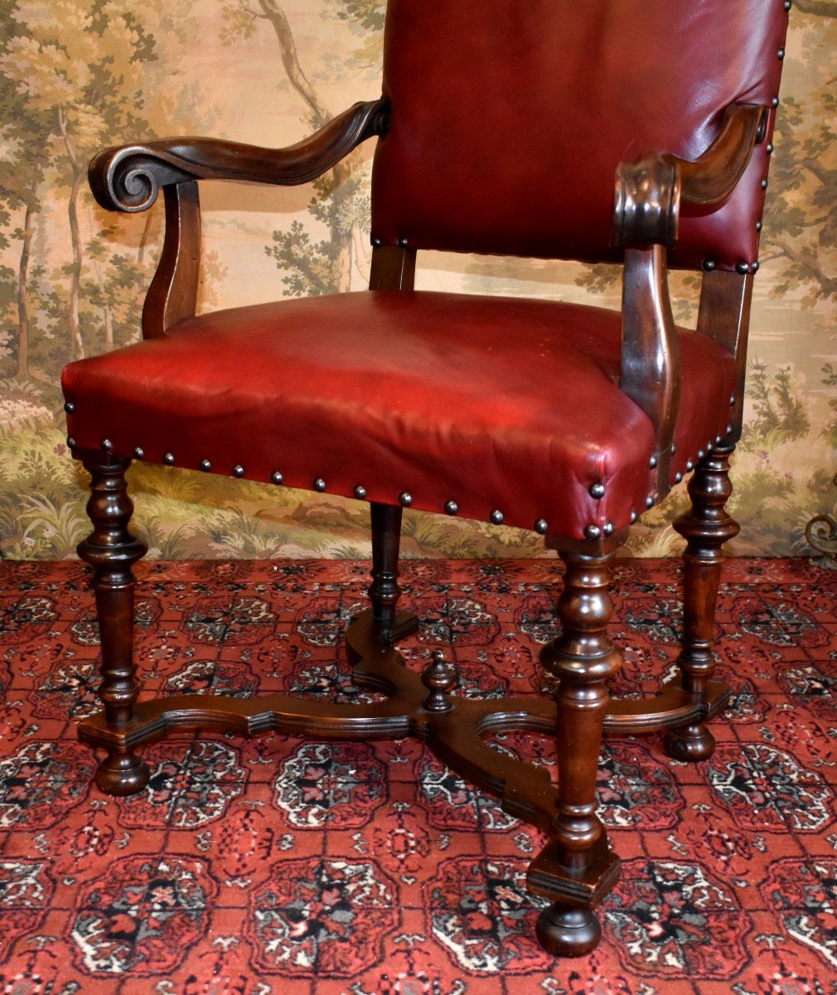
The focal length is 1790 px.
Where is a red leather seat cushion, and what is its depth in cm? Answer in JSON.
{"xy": [407, 401], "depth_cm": 162.2}
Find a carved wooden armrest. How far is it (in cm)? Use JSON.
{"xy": [648, 262], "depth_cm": 157.7}
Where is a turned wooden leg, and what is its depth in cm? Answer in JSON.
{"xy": [578, 745], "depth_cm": 165.2}
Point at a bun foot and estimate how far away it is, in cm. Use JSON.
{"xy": [568, 930], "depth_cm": 170.3}
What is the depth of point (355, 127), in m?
2.023
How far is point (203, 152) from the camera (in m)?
1.850
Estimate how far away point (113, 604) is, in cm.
189.2
